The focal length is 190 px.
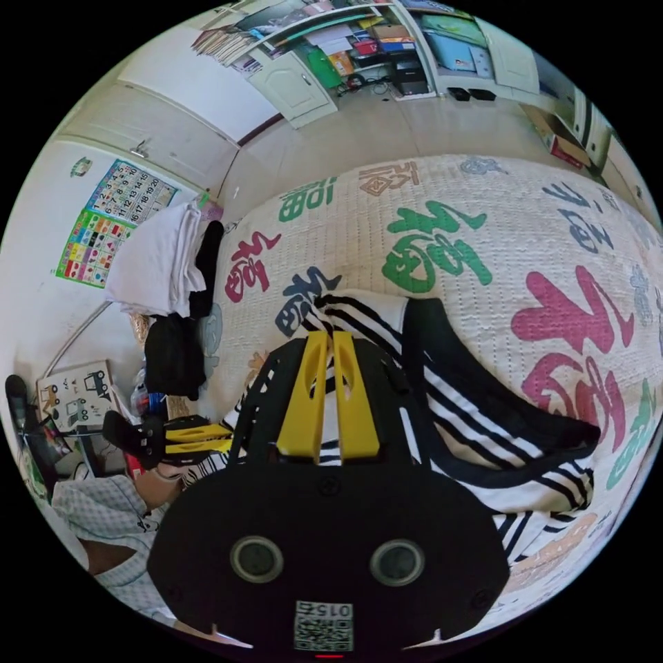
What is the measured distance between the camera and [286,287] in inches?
8.31

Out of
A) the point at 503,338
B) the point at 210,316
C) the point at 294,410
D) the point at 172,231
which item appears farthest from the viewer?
the point at 210,316

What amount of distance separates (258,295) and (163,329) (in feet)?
0.759

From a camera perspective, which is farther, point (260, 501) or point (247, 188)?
point (247, 188)

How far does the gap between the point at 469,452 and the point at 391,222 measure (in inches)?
8.36

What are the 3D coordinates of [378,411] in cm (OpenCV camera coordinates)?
(1.8, 2.9, 7.0)

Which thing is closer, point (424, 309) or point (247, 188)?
point (424, 309)

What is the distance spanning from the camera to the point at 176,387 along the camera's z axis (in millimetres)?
272

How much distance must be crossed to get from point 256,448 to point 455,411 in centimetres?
13.6

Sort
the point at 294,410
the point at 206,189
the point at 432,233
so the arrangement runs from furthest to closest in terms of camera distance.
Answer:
1. the point at 206,189
2. the point at 432,233
3. the point at 294,410

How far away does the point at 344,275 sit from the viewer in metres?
0.181

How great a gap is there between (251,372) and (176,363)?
16.3 centimetres

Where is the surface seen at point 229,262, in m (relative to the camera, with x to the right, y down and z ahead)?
(-0.165, -0.119, 0.272)

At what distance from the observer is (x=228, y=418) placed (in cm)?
23.1

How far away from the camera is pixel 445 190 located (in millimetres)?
142

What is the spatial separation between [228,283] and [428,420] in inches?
12.13

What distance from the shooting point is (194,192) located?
1.091 m

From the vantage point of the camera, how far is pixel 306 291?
0.649 feet

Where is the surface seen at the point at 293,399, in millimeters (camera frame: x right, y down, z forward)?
(-16, 25, 75)

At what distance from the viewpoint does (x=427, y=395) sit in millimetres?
132

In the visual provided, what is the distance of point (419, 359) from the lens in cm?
13.5

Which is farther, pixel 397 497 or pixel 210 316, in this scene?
pixel 210 316

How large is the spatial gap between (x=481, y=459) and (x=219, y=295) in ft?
1.243
